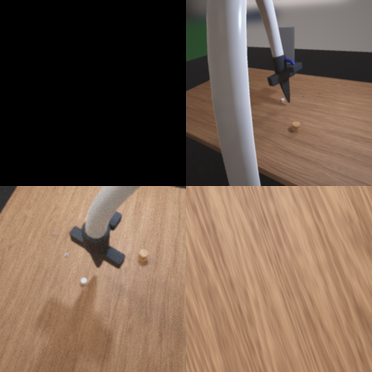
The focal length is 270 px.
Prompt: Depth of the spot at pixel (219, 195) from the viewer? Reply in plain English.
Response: The spot at pixel (219, 195) sits about 20.5cm away.

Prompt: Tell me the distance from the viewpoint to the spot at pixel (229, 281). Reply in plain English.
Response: 19.4cm.

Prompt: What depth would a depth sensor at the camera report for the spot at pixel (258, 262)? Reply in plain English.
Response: It's 19.7cm away.

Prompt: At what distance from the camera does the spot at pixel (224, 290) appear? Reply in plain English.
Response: It's about 19.3cm away.

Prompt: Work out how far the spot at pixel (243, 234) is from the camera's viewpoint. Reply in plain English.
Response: Approximately 20.0cm.

